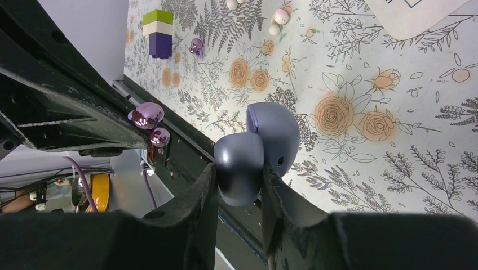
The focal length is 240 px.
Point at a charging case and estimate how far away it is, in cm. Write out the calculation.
Position in the image: (273, 124)
Endpoints: (258, 102), (293, 162)
Apparent size = sqrt((293 - 258)^2 + (162 - 102)^2) = 69 px
True size: about 4.0 cm
Depth = focal length * true size / apparent size = 240 * 4.0 / 69 = 13.9 cm
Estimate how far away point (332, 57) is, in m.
0.23
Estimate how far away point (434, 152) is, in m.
0.18
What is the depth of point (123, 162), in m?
0.72
